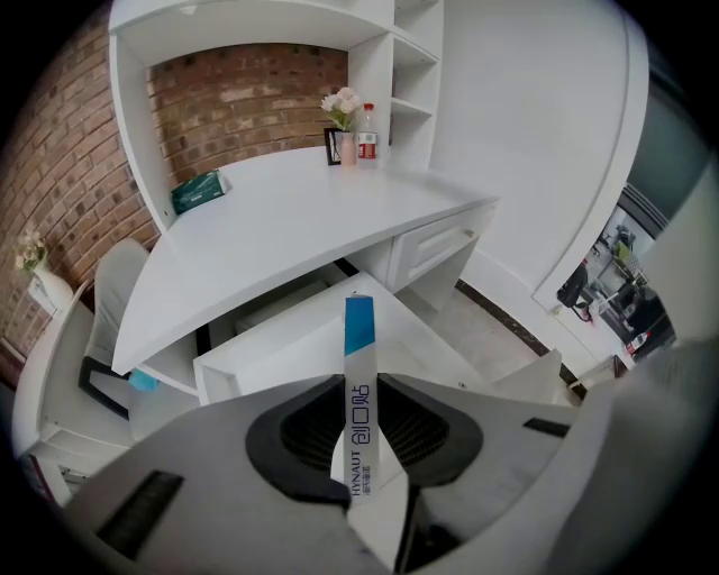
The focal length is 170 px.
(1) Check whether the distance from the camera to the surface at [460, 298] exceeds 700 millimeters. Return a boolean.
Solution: true
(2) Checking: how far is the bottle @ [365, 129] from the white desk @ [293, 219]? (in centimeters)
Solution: 52.5
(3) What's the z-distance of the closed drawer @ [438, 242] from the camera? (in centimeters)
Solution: 34.3
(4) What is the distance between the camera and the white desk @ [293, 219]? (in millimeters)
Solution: 239
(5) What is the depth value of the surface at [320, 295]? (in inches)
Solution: 11.8
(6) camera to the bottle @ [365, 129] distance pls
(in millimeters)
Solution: 473
